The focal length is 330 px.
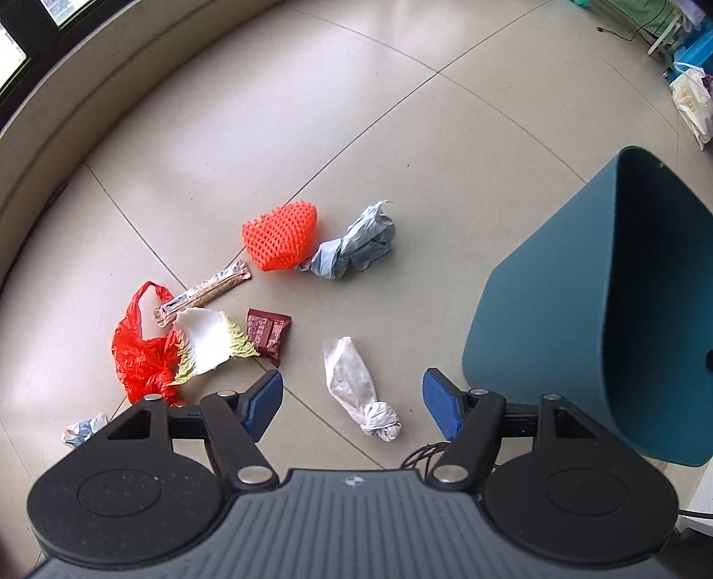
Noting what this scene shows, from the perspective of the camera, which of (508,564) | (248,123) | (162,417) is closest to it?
(508,564)

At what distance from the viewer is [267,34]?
502 mm

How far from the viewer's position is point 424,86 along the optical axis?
0.474 metres

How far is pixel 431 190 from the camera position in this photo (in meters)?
0.437

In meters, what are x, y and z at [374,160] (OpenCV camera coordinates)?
(0.029, -0.198, 0.445)

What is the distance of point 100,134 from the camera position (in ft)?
1.508

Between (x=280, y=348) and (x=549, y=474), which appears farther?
(x=280, y=348)

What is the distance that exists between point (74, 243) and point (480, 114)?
0.726 m

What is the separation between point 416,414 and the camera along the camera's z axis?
385 mm

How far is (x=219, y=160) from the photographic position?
446 mm

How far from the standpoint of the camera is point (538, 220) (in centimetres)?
43.2

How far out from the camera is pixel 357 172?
0.441 m

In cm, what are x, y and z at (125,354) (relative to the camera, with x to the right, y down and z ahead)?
(-28.6, 6.9, 34.8)

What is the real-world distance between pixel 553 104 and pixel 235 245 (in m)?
0.624

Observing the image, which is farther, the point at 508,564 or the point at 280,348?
the point at 280,348

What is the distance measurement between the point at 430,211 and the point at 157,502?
44.0 centimetres

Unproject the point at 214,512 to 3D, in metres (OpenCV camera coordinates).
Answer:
(-0.024, 0.036, 0.045)

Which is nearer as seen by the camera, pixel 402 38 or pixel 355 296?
pixel 355 296

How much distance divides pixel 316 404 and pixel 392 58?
58.2 centimetres

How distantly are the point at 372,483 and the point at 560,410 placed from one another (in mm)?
59

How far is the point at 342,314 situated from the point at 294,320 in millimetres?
58

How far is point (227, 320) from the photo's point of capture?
37.7 cm

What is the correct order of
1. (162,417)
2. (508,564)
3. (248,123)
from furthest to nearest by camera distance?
(248,123)
(162,417)
(508,564)
